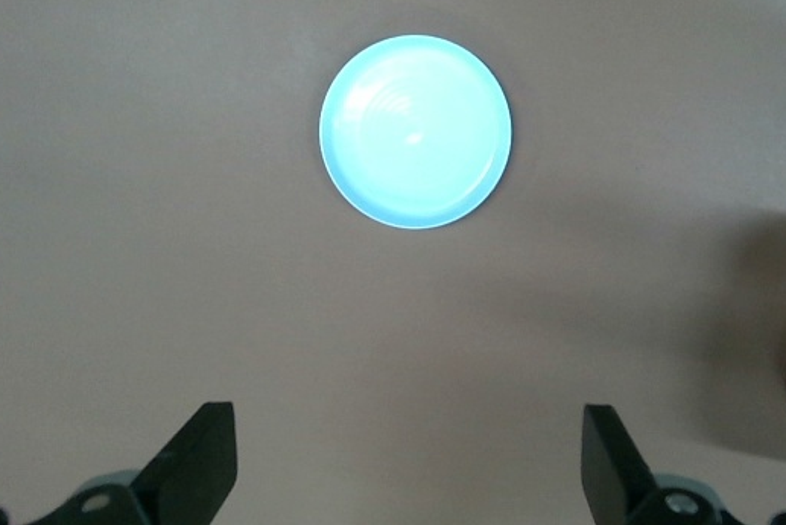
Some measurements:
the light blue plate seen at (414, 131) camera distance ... 58.4 centimeters
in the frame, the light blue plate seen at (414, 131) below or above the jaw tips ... above
